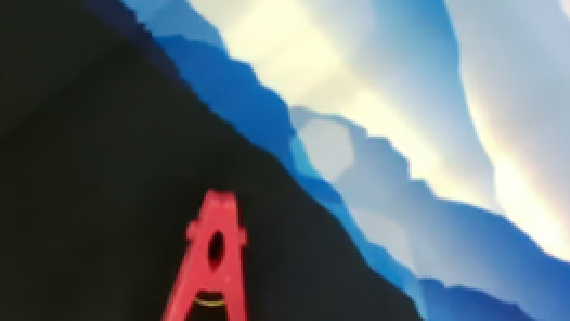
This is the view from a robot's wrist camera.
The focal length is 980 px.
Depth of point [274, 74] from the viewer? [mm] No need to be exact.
287 mm.
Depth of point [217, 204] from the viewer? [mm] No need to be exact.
286 mm.
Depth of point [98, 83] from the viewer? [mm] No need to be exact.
281 mm.
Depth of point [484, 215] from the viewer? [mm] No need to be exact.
303 mm.
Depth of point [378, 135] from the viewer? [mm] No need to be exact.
294 mm.
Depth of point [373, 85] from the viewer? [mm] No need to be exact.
291 mm.
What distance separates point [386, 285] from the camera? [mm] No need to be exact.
304 mm.
